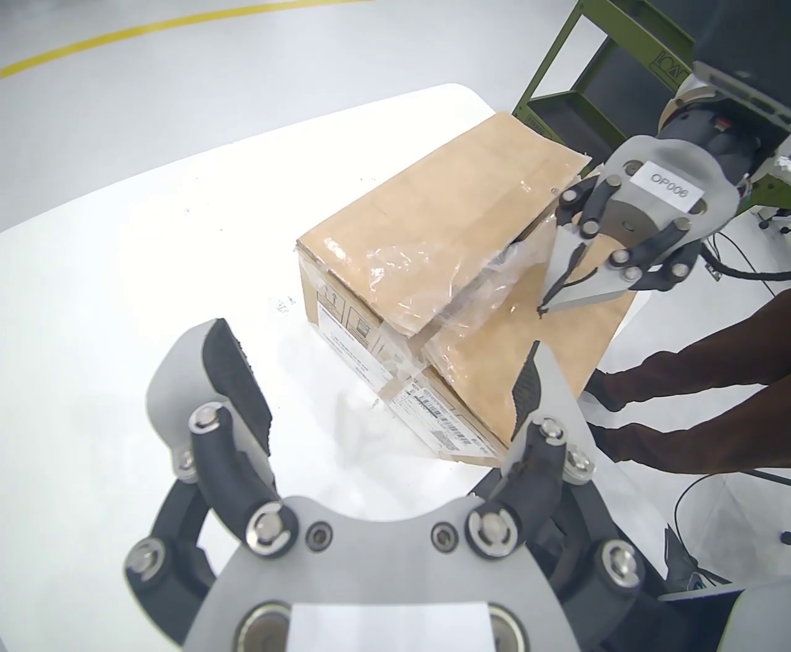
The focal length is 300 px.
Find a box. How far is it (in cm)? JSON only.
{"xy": [421, 281], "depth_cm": 23.1}
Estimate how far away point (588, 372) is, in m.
0.24
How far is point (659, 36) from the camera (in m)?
0.67
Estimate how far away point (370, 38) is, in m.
1.88
